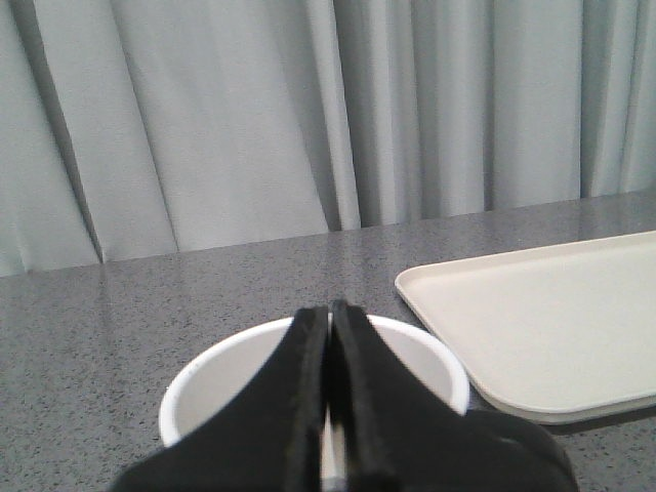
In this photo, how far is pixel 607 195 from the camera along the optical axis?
0.683 m

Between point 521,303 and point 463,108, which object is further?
point 463,108

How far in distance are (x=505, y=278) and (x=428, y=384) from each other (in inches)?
10.39

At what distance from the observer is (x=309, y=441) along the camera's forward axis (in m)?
0.071

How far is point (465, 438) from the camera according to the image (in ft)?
0.214

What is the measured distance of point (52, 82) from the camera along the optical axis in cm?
56.5

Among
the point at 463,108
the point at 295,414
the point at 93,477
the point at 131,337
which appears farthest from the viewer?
the point at 463,108

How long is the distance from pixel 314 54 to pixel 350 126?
9.9 cm

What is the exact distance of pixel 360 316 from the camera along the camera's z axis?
4.40 inches

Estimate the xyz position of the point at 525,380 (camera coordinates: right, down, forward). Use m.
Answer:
(0.114, 0.092, 0.295)

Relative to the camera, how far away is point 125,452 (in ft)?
0.886

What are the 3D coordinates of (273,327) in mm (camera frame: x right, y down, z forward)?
(-24, 45, 216)

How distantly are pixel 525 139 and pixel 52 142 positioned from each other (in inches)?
23.15

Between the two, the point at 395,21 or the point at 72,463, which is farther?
the point at 395,21

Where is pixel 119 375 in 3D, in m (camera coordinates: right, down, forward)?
(-0.145, 0.105, 0.350)

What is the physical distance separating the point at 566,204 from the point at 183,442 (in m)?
0.685

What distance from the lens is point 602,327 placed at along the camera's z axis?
34.4cm

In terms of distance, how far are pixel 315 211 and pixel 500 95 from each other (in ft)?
0.964

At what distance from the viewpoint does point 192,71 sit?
584 mm

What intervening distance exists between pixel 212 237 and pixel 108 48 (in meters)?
0.242

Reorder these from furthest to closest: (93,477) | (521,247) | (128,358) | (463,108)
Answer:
(463,108)
(521,247)
(128,358)
(93,477)

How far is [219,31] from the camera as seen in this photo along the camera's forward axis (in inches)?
22.17

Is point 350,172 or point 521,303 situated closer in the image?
point 521,303
